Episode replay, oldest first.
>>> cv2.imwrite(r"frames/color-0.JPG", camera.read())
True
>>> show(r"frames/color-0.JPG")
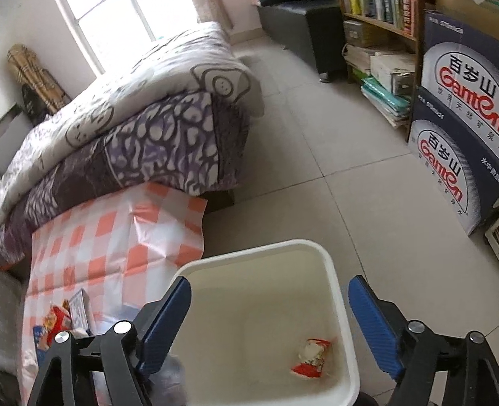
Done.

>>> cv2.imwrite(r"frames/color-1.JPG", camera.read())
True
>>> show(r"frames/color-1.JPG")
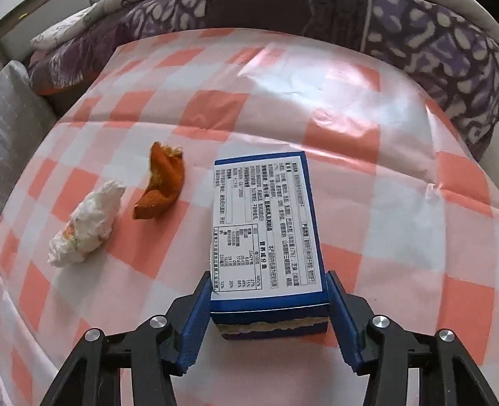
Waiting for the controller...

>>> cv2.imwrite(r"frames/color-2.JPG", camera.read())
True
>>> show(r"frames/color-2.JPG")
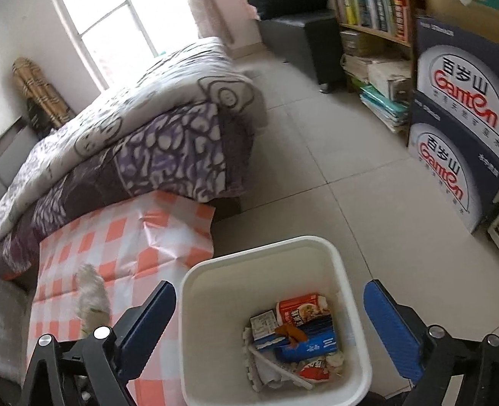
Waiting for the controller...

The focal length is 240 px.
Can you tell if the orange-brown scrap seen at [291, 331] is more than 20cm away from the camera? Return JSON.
{"answer": true}
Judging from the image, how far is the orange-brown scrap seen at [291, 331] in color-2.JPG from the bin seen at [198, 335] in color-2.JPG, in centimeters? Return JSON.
{"answer_cm": 18.6}
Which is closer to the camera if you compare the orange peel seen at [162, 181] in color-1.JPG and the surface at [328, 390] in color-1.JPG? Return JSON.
{"answer": "surface at [328, 390] in color-1.JPG"}
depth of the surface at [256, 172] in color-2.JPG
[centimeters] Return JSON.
{"answer_cm": 82.5}
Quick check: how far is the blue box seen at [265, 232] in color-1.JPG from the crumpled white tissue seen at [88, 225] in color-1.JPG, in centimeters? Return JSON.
{"answer_cm": 12.4}
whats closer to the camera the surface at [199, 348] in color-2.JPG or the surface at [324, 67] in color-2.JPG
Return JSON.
{"answer": "surface at [199, 348] in color-2.JPG"}
